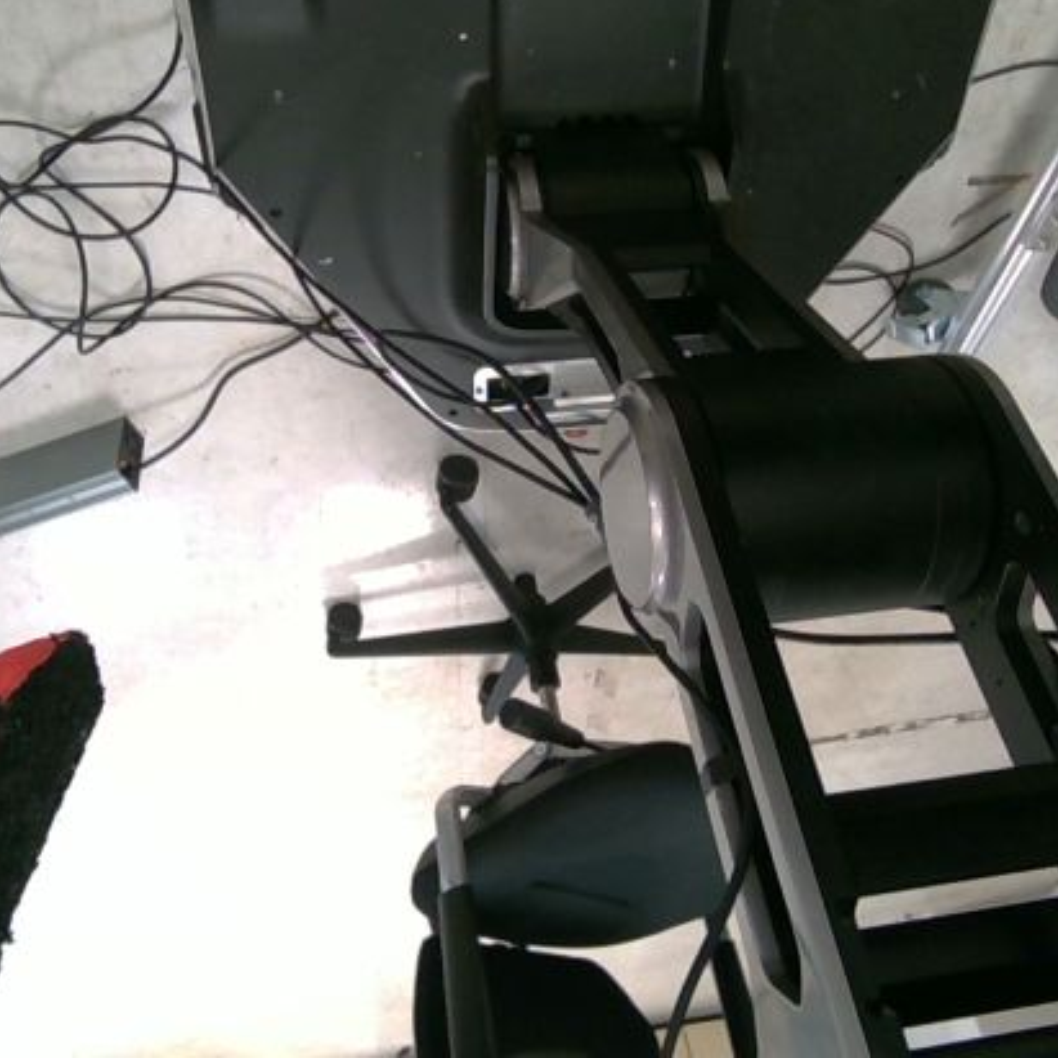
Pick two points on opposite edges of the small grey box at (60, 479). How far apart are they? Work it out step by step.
Physical size ≈ 9.5 cm
Endpoints: (49, 444), (71, 510)
Size in the image = √((71 - 49)² + (510 - 444)²) = 70 px
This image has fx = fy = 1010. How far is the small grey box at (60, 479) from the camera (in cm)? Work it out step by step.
Depth = focal length × physical size / size in the image = 1010 × 9.5 / 70 = 137.1 cm
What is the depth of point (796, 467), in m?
0.436
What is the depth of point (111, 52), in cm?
98.0
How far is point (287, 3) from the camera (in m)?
0.702
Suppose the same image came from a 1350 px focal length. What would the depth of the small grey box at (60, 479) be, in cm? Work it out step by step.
Depth = focal length × physical size / size in the image = 1350 × 9.5 / 70 = 183.2 cm
